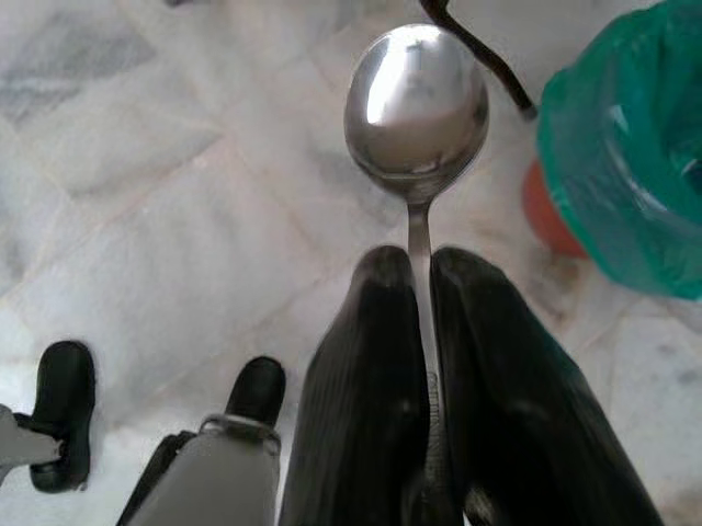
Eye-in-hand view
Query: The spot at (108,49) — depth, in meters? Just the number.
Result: 0.733
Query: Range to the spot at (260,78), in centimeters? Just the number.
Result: 73.6
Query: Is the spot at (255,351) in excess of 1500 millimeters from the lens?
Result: Nope.
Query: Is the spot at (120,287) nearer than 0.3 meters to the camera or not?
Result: Nope.
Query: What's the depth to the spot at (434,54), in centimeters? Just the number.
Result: 11.2
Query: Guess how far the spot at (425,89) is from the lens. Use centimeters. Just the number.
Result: 11.0
